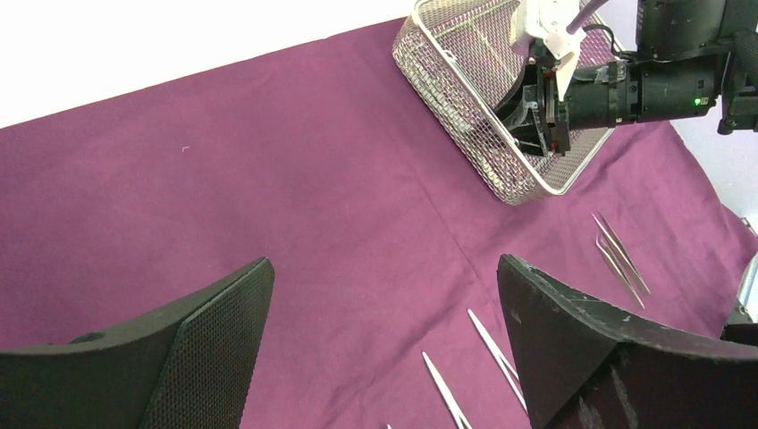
[request] Is the tweezers seen at (443, 386) left or right of the gripper, and by how much, in mm? Positive means right.
[reply] +52
[request] what's the forward distance to the tweezers seen at (443, 386) from the fingertips along the gripper's axis
Report lengths in mm.
[reply] 24
